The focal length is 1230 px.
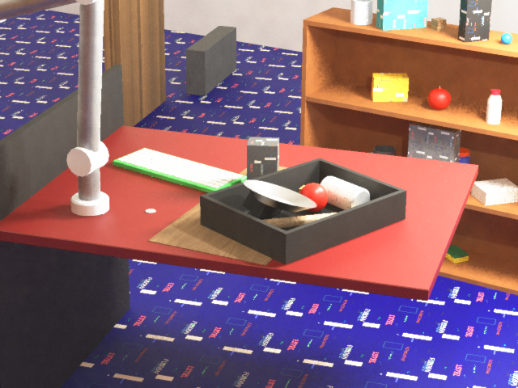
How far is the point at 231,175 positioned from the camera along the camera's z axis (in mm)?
3204

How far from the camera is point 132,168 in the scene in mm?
3274

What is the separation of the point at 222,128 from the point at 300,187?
7.977 ft

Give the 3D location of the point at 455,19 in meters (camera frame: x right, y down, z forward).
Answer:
(0.989, -0.879, 6.178)

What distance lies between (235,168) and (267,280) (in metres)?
0.844

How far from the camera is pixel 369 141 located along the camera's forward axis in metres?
4.331

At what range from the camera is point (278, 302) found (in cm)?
391.6

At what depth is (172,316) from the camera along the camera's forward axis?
12.540 feet

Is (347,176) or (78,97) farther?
(347,176)

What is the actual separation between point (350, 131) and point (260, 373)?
1170 millimetres

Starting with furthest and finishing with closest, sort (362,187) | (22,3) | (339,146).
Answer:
(339,146) > (362,187) > (22,3)

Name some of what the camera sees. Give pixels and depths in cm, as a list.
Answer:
- box [262, 156]: 310.2 cm
- keyboard [179, 170]: 323.9 cm

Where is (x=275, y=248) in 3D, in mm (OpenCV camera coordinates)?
(37, 123, 2754)

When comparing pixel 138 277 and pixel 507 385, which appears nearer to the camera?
pixel 507 385

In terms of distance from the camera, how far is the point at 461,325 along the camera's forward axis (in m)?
3.785

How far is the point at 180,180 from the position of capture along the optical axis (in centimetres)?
318.1

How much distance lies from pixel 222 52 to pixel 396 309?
8.397 feet

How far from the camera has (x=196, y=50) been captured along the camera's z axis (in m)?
5.867
